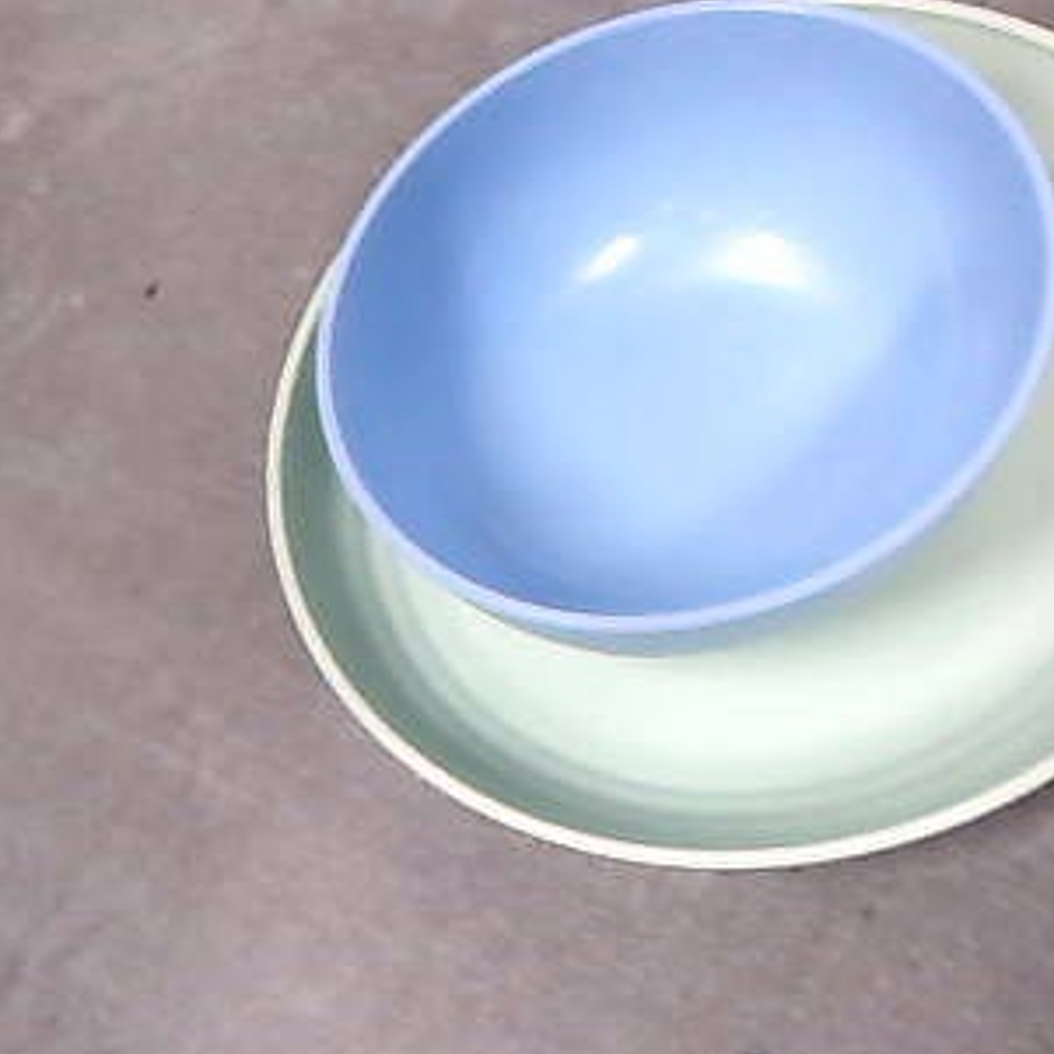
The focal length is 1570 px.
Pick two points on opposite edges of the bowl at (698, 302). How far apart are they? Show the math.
Physical size ≈ 13.6 cm
Edge pixels: (348, 488), (1031, 147)
Apparent size = √((1031 - 348)² + (488 - 147)²) = 763 px
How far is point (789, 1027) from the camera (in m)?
0.300
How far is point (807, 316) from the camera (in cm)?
35.0
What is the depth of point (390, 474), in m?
0.323
